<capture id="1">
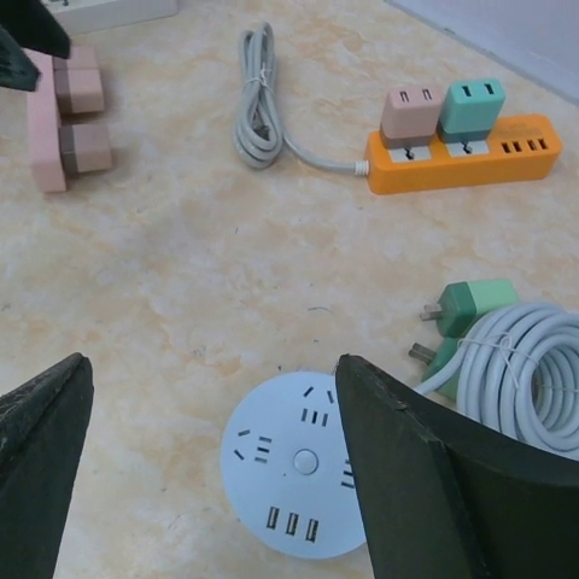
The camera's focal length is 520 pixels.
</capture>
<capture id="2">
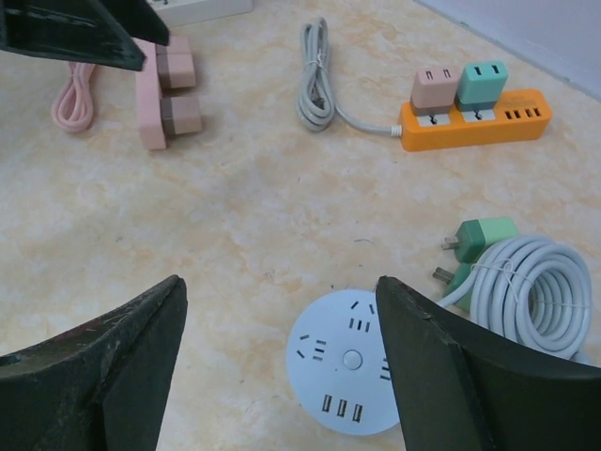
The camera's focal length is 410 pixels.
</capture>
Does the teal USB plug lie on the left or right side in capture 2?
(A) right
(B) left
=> A
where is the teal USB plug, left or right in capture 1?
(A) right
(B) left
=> A
